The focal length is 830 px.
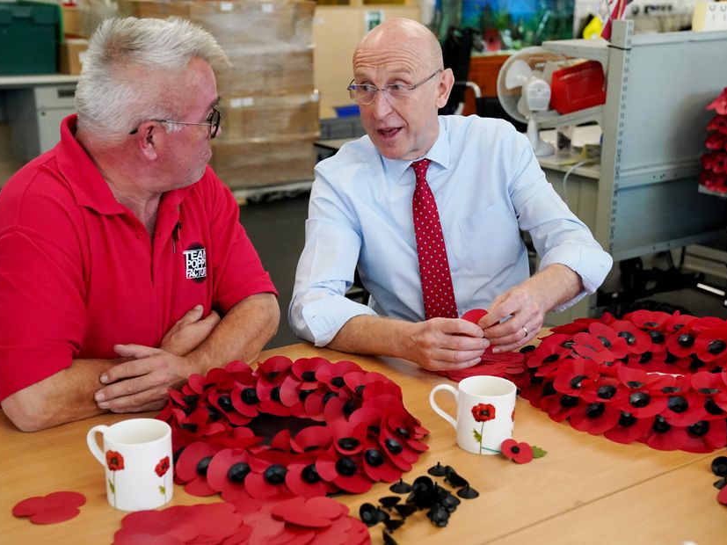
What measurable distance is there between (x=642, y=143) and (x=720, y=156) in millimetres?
317

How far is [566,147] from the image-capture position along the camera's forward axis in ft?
11.3

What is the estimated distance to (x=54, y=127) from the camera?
563 centimetres

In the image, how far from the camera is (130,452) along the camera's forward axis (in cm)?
106

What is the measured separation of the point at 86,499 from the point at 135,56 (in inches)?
30.2

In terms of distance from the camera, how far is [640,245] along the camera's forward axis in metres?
3.30

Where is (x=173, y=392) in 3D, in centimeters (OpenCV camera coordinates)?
(-32, 20, 140)

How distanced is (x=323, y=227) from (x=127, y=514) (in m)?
0.99

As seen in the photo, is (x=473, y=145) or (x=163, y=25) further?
(x=473, y=145)

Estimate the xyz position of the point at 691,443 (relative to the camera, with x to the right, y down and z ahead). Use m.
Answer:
(0.50, 0.26, 1.27)

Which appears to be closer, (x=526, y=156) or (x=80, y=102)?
(x=80, y=102)

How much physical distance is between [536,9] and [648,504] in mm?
7371

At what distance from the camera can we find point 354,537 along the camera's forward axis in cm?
101

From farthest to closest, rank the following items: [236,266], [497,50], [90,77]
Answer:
[497,50] → [236,266] → [90,77]

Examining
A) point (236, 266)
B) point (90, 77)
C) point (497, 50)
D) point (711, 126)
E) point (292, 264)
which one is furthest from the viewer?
point (497, 50)

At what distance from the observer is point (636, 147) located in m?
3.13

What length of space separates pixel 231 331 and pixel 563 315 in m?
2.06

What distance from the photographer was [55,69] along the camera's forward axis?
553cm

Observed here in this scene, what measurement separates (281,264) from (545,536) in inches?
152

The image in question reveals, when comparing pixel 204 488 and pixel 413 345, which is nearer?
pixel 204 488

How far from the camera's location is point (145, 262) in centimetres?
158

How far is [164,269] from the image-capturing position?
5.35ft

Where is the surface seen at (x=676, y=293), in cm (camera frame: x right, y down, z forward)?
(164, 11, 434)
